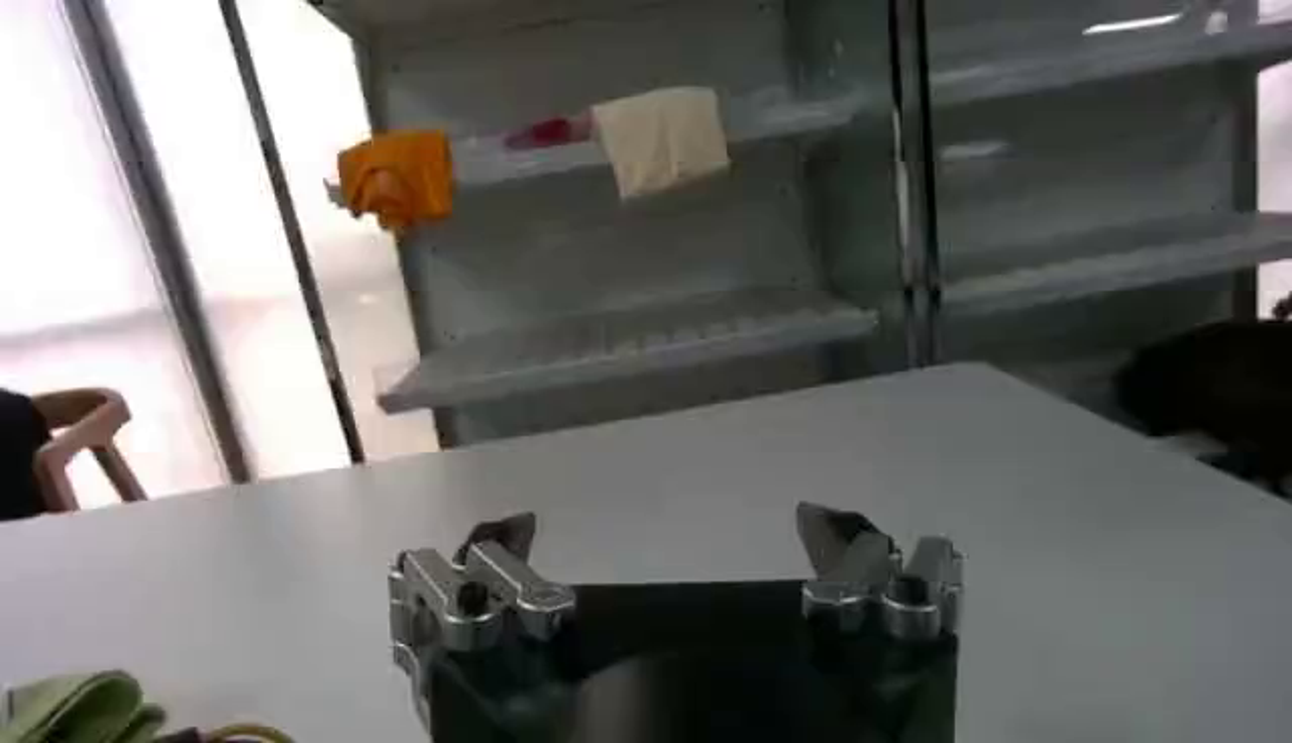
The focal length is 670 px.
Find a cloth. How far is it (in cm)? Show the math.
Location: (661, 136)
Edges: (606, 153), (721, 126)
Size in the image = sqrt((721 - 606)^2 + (153 - 126)^2) = 118 px
True size: about 19.4 cm
Depth = focal length * true size / size in the image = 670 * 19.4 / 118 = 110.2 cm
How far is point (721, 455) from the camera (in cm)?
53.3
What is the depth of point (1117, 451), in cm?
43.8
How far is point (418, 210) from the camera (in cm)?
111.5
